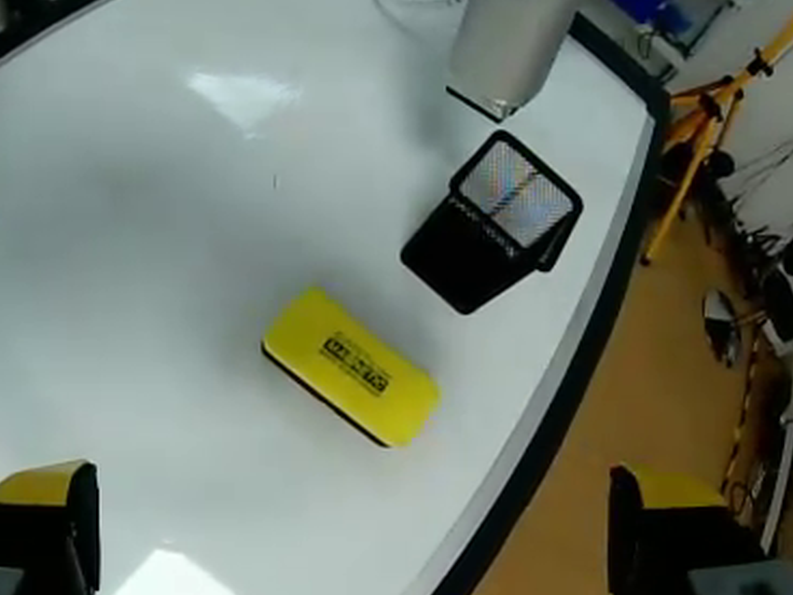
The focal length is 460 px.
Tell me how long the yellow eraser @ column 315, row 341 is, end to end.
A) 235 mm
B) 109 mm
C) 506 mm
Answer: B
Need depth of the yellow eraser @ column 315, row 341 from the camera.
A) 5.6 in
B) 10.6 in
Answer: B
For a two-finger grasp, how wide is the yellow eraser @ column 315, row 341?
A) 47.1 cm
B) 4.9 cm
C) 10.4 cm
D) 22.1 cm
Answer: B
